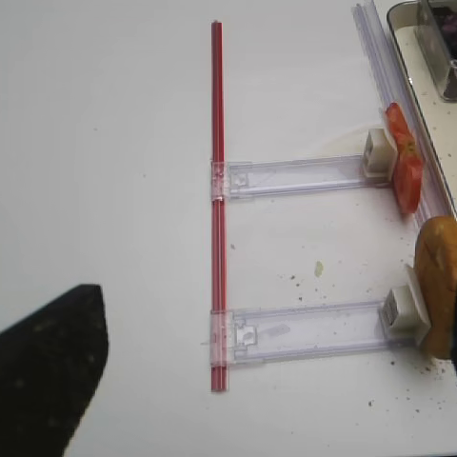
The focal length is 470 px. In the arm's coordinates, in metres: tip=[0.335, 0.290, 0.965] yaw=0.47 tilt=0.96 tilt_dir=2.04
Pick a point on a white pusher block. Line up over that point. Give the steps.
White pusher block: at (402, 308)
Spot straight below the gripper: (276, 434)
Offset right in the image ≈ 0.080 m
Offset up in the image ≈ 0.065 m
Image right, in the arm's axes = (cos(yaw), sin(yaw)) = (cos(0.47), sin(0.47)) = (0.892, 0.453)
Image up, in the arm's axes = (-sin(yaw), cos(yaw)) = (-0.453, 0.892)
Move = offset right × image right + offset up × image up = 0.080 × (0.892, 0.453) + 0.065 × (-0.453, 0.892) = (0.042, 0.094) m
Goal = tip + move = (0.335, 0.290) + (0.042, 0.094) = (0.377, 0.384) m
Length of the move = √(0.042² + 0.094²) = 0.103 m
Lined up before the move (within 0.02 m)? 0.103 ≥ 0.02, so no
